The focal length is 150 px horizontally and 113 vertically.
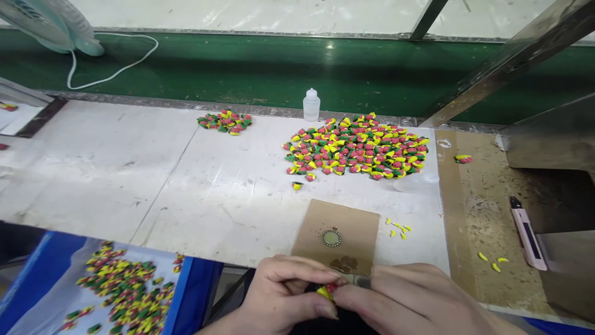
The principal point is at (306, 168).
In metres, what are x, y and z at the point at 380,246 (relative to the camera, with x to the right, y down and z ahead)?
(0.125, 0.174, 0.245)

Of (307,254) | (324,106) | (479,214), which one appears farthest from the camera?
(324,106)

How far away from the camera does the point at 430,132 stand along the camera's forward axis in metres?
0.320

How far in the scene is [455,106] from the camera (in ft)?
0.836

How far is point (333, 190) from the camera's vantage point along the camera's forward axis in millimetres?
285

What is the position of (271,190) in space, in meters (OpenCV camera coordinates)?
(-0.068, 0.059, 0.292)

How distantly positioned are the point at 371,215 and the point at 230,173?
30.1cm

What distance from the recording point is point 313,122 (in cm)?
34.6

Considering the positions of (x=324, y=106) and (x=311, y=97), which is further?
(x=324, y=106)

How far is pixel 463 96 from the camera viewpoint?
23.3cm

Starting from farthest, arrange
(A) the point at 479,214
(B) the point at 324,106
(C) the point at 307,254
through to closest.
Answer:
(B) the point at 324,106
(A) the point at 479,214
(C) the point at 307,254

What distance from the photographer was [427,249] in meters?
0.241

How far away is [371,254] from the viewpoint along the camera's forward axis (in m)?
0.237

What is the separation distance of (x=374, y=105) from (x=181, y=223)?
54.9cm

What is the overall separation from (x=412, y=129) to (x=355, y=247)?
341mm

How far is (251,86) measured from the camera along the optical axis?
0.414 m

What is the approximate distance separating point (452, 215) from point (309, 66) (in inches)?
23.07

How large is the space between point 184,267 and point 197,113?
0.504 metres

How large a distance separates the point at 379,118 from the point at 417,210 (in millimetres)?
270

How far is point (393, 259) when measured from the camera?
0.776 feet

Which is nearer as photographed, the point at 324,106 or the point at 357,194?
the point at 357,194

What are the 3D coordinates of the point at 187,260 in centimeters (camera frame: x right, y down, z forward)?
(-28.3, 29.1, 34.6)

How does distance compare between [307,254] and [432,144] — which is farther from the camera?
[432,144]
